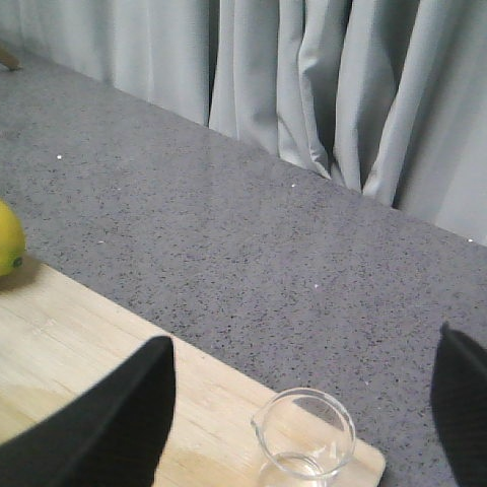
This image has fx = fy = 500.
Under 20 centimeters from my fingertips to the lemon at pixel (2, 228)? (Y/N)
N
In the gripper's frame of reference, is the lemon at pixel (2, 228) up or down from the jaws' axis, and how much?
5.0 centimeters down
